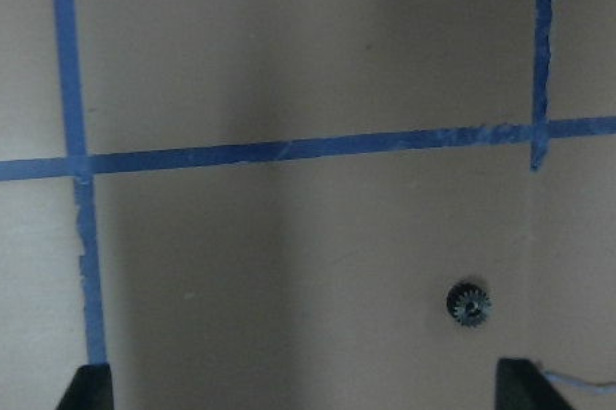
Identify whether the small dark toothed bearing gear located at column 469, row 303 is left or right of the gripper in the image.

Right

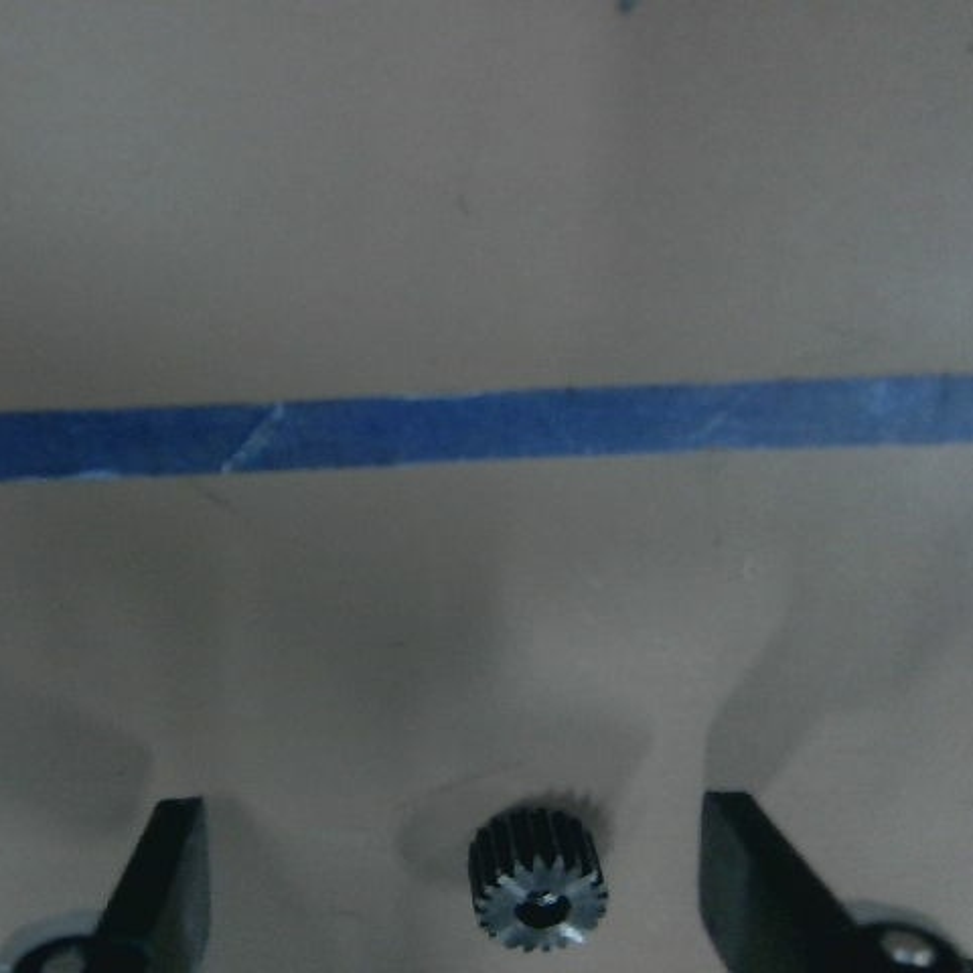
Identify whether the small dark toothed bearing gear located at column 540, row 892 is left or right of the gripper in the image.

Right

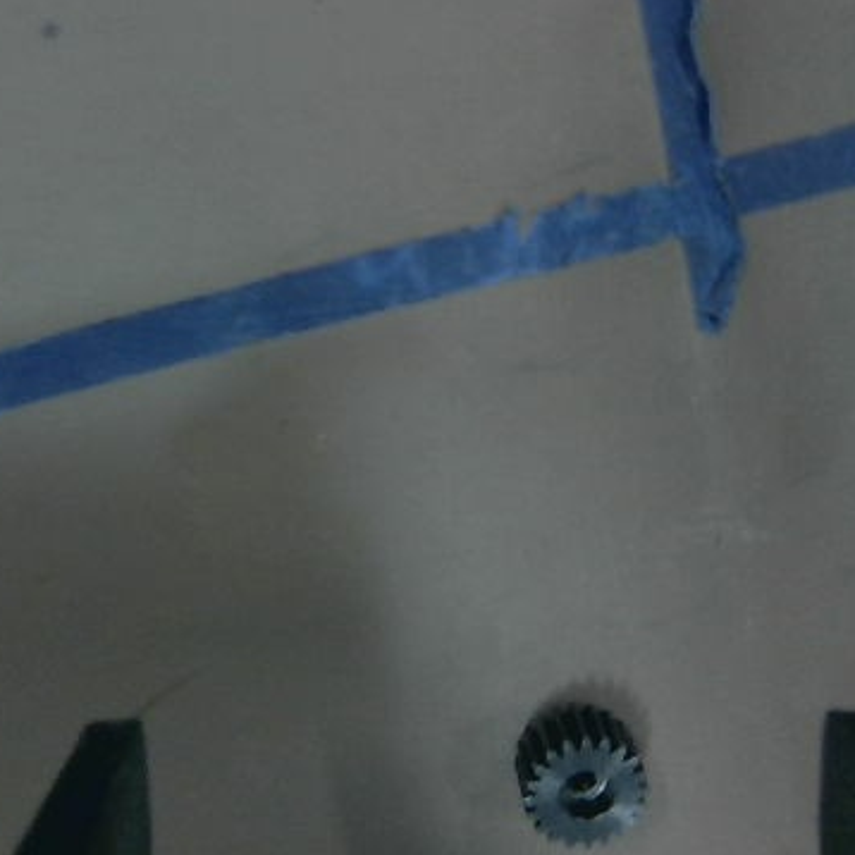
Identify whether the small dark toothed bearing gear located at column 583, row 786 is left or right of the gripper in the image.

Right

